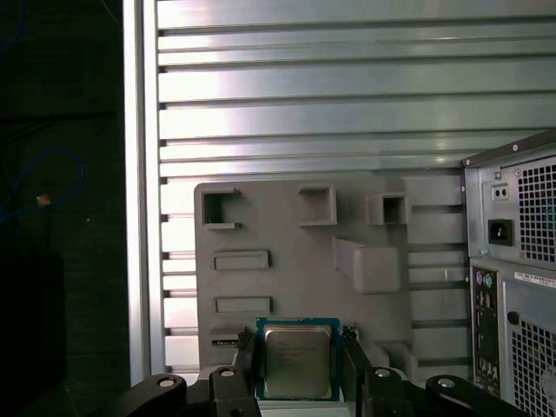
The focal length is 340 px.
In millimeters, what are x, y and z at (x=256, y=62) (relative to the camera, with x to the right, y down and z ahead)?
(-23, -160, 365)

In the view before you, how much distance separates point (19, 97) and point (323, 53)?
1333mm

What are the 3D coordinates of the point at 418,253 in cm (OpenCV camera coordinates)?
(14.6, 4.2, 35.8)

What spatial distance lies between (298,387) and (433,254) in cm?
26.1

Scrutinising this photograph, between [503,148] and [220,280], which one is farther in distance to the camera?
[220,280]

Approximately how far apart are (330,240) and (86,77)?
1.260 metres

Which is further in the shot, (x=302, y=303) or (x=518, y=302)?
(x=302, y=303)

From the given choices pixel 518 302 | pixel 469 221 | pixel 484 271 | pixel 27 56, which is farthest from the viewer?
pixel 27 56

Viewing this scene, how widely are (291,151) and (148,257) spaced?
190mm

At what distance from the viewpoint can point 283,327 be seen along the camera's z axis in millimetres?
151

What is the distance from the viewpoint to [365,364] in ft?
0.401

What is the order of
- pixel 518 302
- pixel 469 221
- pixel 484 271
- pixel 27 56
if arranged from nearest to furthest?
1. pixel 518 302
2. pixel 484 271
3. pixel 469 221
4. pixel 27 56

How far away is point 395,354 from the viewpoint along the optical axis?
338 millimetres

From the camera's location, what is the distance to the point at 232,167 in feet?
1.191

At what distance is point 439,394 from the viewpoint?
0.340 ft

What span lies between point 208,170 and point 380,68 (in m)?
0.213

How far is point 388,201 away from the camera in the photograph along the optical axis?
1.101ft

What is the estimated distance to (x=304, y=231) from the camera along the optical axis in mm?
353

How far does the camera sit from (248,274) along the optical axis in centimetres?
35.2

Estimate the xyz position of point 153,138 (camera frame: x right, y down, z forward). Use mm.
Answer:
(-133, -79, 364)

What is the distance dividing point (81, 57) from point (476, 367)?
1.461 metres

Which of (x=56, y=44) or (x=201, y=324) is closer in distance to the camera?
(x=201, y=324)

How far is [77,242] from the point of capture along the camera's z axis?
1213 millimetres
